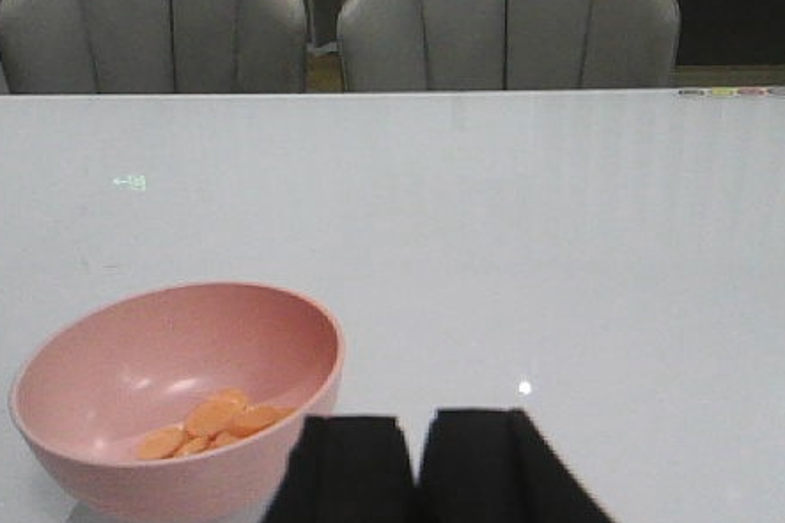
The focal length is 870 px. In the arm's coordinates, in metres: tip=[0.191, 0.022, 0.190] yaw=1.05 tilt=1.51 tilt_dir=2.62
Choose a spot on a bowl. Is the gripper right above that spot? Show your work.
Bowl: at (178, 394)
Where the gripper would land: below the image
Gap right in the image: about -0.122 m
Gap up in the image: about 0.259 m
Image right, in the arm's axes = (cos(yaw), sin(yaw)) = (cos(1.05), sin(1.05)) = (0.498, 0.867)
Image up, in the arm's axes = (-sin(yaw), cos(yaw)) = (-0.867, 0.498)
Move = gap right * image right + gap up * image up = -0.122 * (0.498, 0.867) + 0.259 * (-0.867, 0.498) = (-0.285, 0.023) m
Goal = tip + move = (0.191, 0.022) + (-0.285, 0.023) = (-0.094, 0.045) m
Length of the move = sqrt((-0.285)^2 + 0.023^2) = 0.286 m
Lined up (within 0.02 m)? 0.286 >= 0.02, so no
